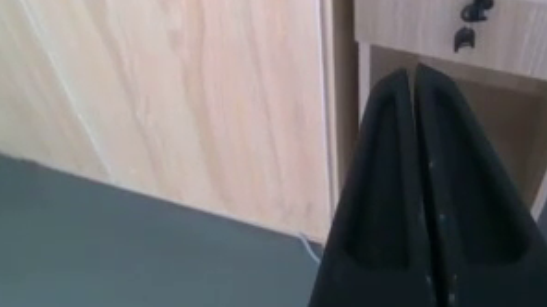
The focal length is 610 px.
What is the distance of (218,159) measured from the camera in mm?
930

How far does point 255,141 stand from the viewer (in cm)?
86.5

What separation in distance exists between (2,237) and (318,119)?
0.651m

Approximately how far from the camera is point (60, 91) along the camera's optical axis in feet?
3.062

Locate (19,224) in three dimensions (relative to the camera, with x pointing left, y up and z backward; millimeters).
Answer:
(441, -123, -1136)

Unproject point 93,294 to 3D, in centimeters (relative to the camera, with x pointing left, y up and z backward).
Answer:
(28.9, -22.9, -104.7)

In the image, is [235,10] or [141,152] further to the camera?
[141,152]

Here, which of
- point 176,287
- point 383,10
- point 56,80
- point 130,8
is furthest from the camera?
point 176,287

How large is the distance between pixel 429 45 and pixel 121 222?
0.689m

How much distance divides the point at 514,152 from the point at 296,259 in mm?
420

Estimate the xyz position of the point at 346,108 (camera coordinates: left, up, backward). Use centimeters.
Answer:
(-9.8, 6.0, -79.8)

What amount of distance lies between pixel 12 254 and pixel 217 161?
16.70 inches

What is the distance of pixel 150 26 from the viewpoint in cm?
75.1

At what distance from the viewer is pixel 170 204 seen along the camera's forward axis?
3.616 ft

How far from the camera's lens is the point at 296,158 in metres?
0.864

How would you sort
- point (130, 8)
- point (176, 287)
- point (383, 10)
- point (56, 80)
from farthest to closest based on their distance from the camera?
1. point (176, 287)
2. point (56, 80)
3. point (130, 8)
4. point (383, 10)

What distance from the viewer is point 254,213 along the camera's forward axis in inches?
40.26

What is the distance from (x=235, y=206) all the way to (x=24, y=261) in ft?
1.220

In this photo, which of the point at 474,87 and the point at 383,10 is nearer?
the point at 383,10

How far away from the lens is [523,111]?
105.9 cm

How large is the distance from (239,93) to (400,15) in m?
0.253

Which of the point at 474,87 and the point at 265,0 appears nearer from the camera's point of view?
the point at 265,0

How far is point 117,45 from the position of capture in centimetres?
80.1
